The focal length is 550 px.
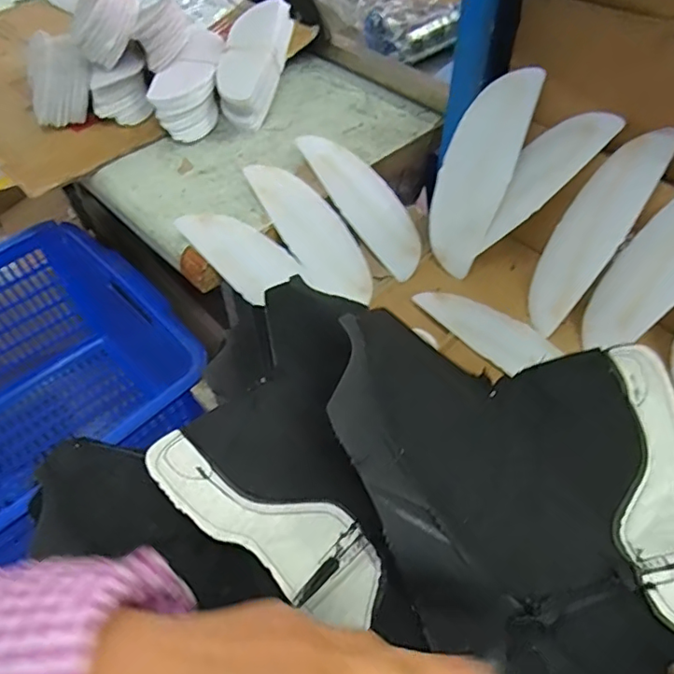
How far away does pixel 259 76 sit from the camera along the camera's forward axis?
0.722 meters

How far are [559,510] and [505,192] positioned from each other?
0.392m

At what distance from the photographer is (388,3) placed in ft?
2.726

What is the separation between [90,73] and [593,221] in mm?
647

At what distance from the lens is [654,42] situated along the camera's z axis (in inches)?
19.43

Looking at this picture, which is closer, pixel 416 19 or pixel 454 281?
pixel 454 281

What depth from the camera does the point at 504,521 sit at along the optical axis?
0.992ft

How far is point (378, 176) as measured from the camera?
27.13 inches

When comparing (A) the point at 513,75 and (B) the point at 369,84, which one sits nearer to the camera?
(A) the point at 513,75

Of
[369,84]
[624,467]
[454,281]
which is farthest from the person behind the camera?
[369,84]

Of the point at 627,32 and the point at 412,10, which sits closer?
the point at 627,32

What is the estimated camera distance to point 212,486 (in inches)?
13.63

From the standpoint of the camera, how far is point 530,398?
0.344 m

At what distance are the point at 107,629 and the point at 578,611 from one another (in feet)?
0.745

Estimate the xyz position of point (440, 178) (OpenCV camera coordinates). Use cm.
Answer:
(11.3, -17.3, 60.6)

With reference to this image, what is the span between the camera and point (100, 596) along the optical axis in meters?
0.229

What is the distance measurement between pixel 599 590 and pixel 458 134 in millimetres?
457

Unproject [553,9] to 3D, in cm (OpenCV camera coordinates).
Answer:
(20.7, -31.3, 53.1)

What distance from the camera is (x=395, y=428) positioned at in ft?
1.081

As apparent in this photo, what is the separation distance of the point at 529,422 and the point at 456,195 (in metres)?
0.345

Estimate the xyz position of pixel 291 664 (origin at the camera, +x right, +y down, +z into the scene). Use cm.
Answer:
(-1.8, 12.8, 21.8)

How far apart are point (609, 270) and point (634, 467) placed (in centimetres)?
29.8

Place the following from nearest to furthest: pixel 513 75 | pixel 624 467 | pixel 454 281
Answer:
pixel 624 467 < pixel 513 75 < pixel 454 281
